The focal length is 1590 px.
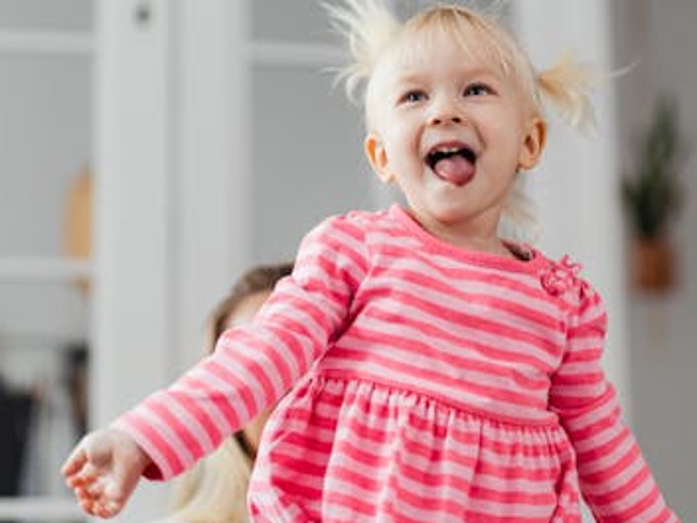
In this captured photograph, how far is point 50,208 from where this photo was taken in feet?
8.14

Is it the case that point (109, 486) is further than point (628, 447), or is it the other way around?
point (628, 447)

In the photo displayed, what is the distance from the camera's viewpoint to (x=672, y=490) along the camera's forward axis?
4732 millimetres

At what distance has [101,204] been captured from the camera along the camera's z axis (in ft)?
8.01

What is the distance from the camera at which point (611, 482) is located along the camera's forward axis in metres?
1.34

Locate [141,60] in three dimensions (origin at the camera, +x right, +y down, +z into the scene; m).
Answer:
(-0.32, -0.31, 2.49)

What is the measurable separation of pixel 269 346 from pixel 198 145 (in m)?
1.33

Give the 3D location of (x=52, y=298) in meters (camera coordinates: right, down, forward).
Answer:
(-0.45, 0.06, 2.46)

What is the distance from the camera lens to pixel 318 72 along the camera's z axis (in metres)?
2.49

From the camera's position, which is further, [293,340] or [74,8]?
[74,8]

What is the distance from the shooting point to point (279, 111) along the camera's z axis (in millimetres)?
2518

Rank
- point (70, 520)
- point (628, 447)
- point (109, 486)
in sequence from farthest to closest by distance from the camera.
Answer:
point (70, 520), point (628, 447), point (109, 486)

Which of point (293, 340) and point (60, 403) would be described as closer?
point (293, 340)

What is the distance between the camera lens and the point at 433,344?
1.22 m

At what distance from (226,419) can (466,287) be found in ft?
0.75

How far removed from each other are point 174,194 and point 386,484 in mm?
1335

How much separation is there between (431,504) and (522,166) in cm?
31

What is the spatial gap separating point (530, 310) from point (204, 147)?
1.28m

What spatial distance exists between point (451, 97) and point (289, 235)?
122cm

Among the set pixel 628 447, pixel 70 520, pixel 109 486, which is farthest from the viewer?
pixel 70 520

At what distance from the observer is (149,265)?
7.93 ft

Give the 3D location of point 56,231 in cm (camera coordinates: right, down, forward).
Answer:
(-45, -5, 248)

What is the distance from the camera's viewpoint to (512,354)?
124cm
